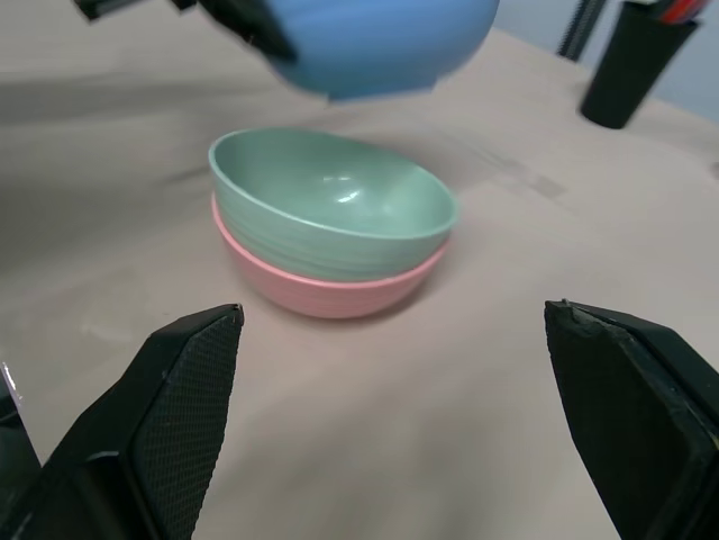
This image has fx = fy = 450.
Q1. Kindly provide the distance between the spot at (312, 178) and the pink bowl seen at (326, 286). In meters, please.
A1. Approx. 0.115 meters

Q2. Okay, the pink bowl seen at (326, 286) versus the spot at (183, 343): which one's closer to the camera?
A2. The spot at (183, 343)

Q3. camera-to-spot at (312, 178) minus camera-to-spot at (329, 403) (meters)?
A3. Approx. 0.088 meters

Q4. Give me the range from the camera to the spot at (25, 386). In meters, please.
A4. Approx. 0.211 meters

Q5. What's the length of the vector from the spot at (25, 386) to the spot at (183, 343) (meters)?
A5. Approx. 0.194 meters

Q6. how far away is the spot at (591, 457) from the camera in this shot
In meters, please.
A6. Approx. 0.079 meters

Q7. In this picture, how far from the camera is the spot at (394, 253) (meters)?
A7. Approx. 0.216 meters

